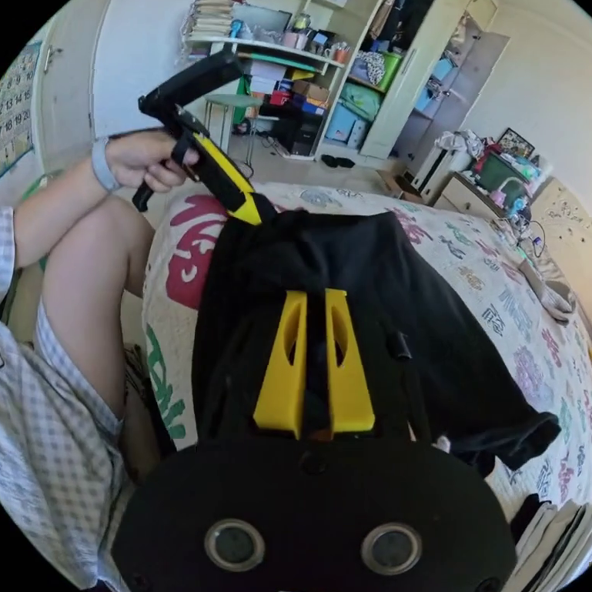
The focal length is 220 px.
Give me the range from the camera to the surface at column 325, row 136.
2.28 metres
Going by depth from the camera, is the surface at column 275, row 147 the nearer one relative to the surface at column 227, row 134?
no
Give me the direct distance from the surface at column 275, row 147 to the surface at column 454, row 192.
2.02 metres
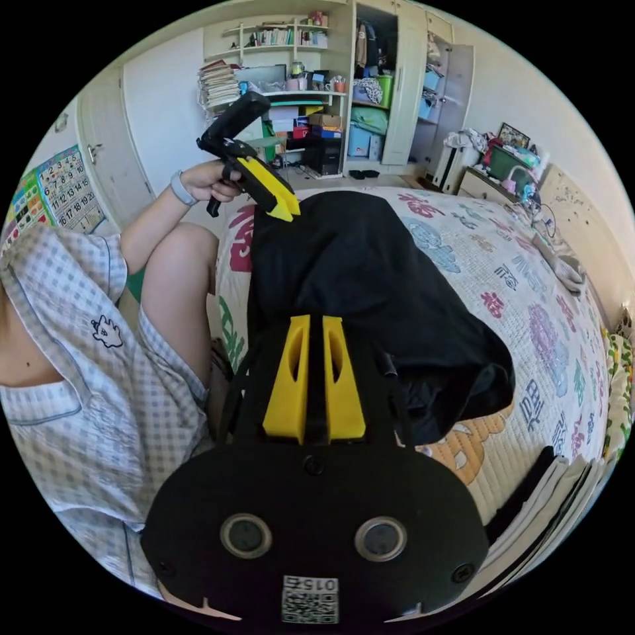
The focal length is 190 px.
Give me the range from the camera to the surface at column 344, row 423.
0.06 metres
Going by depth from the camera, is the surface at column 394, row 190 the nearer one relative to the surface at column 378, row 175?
yes
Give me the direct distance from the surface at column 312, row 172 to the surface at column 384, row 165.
1.09 metres
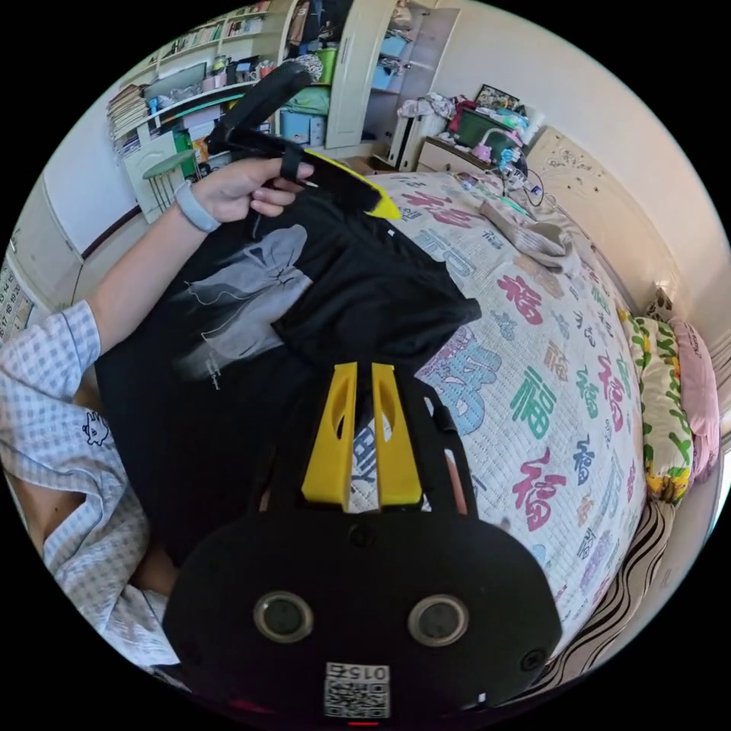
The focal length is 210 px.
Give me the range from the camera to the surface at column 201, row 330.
0.30 metres
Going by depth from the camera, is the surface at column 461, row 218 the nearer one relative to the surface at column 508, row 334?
no
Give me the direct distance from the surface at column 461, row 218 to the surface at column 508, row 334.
0.46 metres
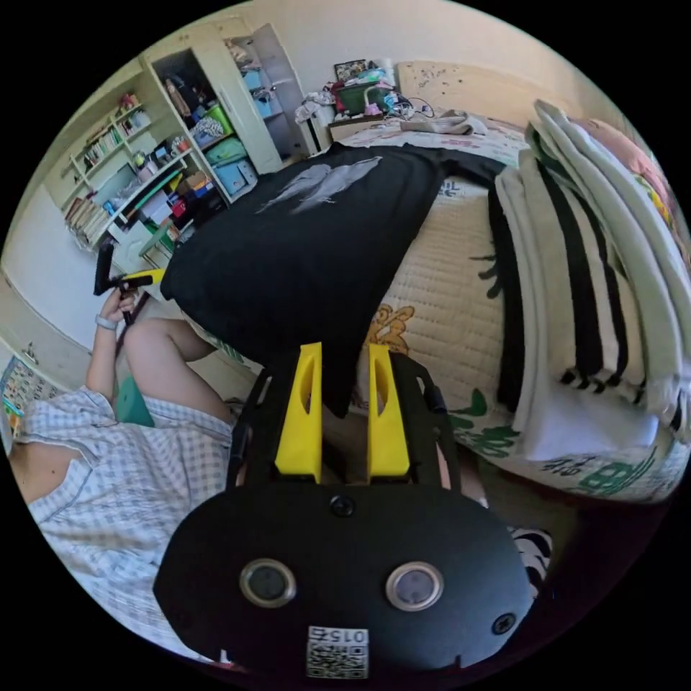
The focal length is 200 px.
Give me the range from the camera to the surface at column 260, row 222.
0.42 metres
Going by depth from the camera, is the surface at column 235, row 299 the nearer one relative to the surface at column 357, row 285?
no
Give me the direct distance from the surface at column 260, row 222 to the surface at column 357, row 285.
0.35 metres
